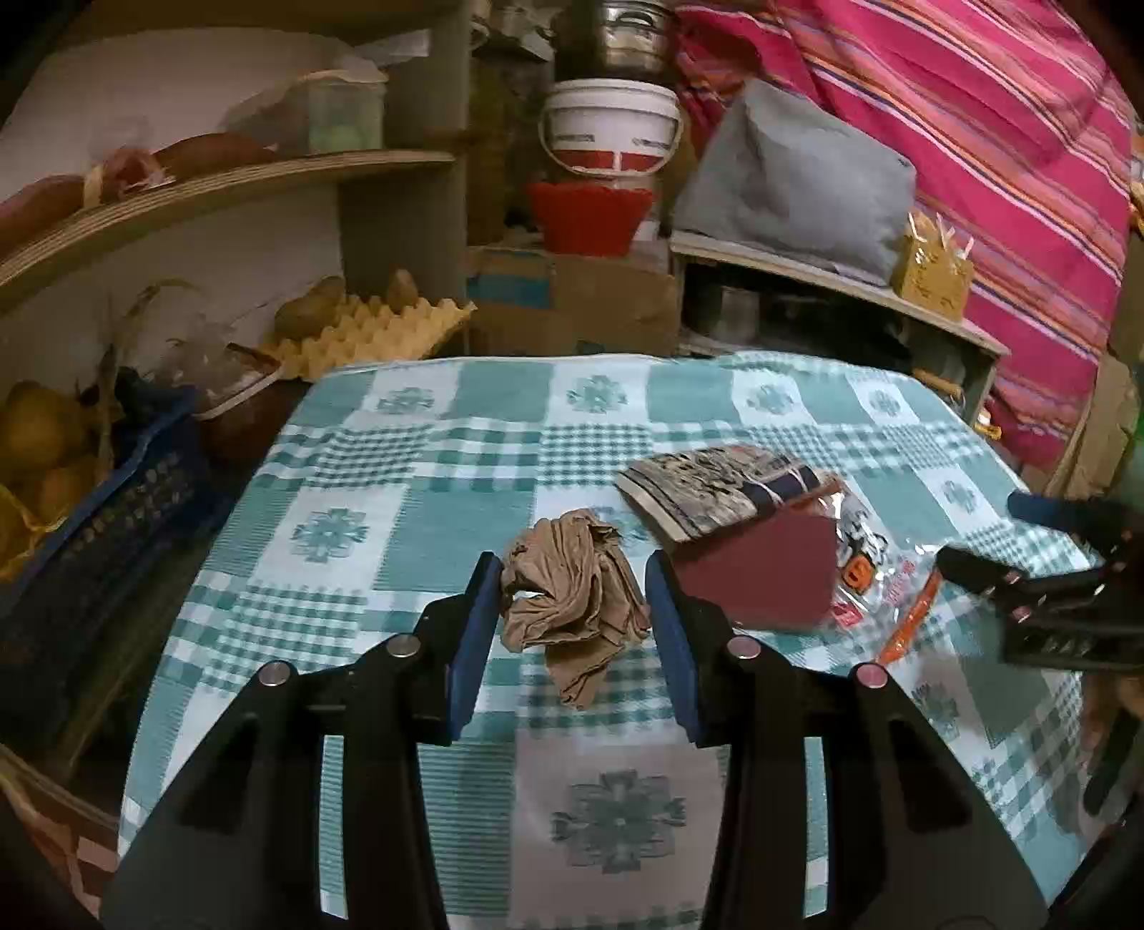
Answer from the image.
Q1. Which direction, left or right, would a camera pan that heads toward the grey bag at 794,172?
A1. right

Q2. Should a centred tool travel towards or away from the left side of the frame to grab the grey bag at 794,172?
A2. away from

